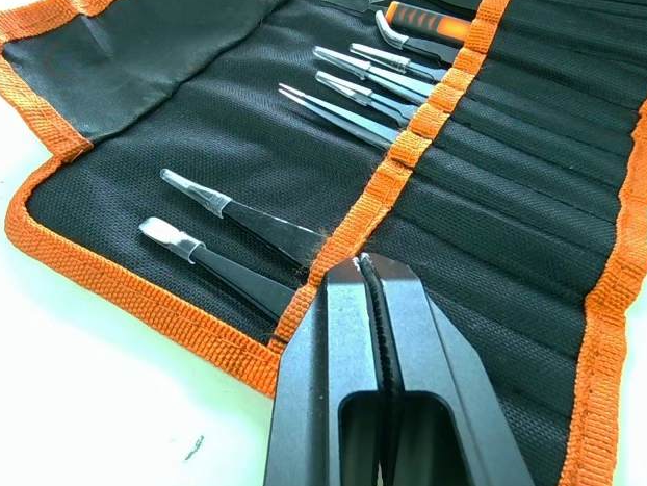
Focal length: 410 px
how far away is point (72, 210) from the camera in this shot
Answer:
Roughly 0.112 m.
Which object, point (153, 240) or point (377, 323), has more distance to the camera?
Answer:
Point (153, 240).
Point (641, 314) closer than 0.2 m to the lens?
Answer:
Yes.
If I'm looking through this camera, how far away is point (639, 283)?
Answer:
Roughly 0.105 m.
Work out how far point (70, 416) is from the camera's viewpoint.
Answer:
Roughly 0.088 m.
